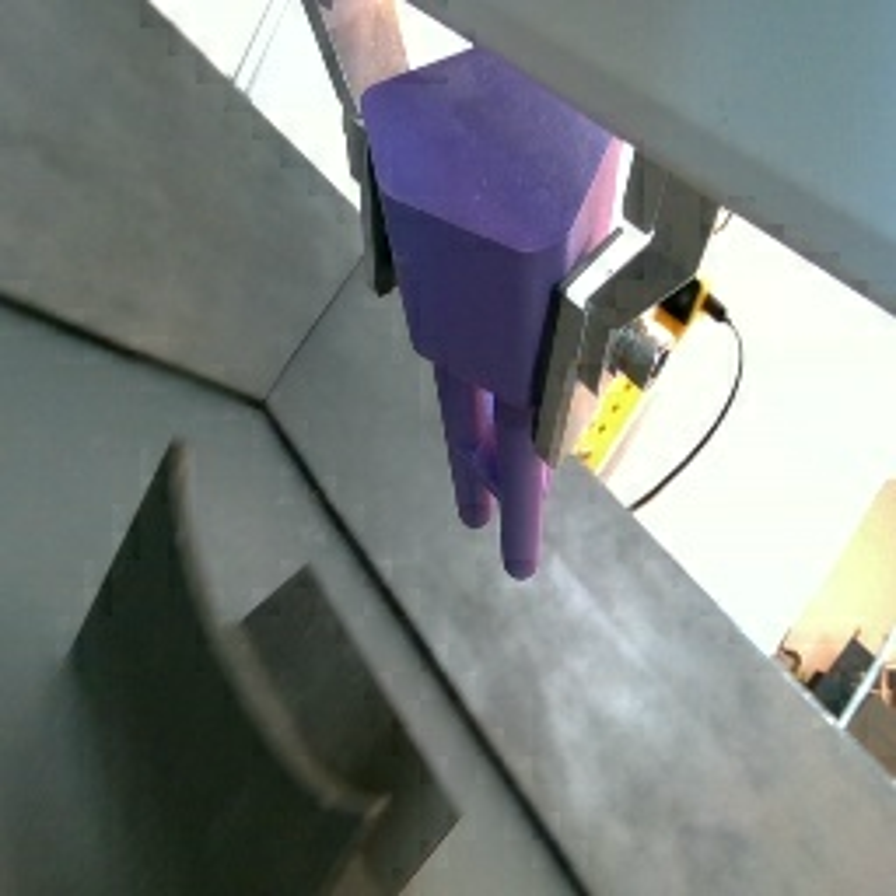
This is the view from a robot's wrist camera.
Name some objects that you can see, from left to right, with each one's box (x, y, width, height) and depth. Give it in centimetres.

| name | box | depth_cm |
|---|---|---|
| gray curved bracket | [70, 444, 315, 452] | 16.2 |
| yellow power strip | [574, 280, 136, 196] | 53.6 |

